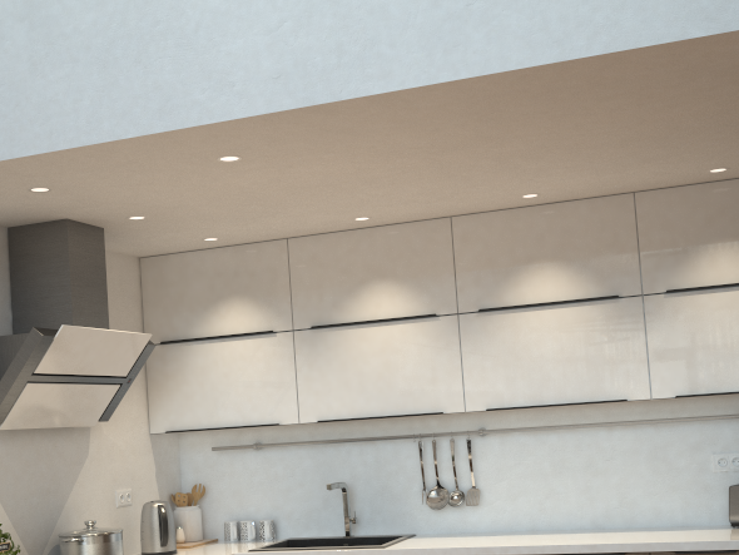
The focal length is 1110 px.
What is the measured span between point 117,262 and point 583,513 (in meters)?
2.67

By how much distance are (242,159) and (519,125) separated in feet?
3.22

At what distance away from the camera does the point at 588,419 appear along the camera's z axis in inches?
213

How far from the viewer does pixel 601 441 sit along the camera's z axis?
5.37 meters

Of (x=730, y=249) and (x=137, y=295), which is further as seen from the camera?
(x=137, y=295)

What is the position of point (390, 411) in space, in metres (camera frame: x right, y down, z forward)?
(0.10, 0.66, 5.40)

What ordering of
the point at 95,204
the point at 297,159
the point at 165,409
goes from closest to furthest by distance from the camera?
the point at 297,159 → the point at 95,204 → the point at 165,409

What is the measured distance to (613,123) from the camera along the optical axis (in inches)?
153

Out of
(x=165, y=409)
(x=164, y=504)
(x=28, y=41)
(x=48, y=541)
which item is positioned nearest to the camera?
(x=28, y=41)

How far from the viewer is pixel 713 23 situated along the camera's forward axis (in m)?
3.04

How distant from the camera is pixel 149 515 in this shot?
17.6 feet

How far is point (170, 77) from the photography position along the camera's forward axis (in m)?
3.58

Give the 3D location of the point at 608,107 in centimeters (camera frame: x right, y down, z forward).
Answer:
(77, -55, 368)

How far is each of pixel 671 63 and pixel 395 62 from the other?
795mm

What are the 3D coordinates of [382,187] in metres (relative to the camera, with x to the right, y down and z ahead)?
(0.05, -0.37, 4.64)

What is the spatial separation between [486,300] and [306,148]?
1687mm

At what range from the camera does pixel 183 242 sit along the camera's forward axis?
220 inches

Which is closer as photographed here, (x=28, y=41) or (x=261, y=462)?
(x=28, y=41)

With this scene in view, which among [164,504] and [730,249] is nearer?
[730,249]

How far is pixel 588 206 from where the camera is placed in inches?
204

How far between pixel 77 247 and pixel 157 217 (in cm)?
37

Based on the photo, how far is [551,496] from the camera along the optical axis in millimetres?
5416

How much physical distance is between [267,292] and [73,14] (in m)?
2.22
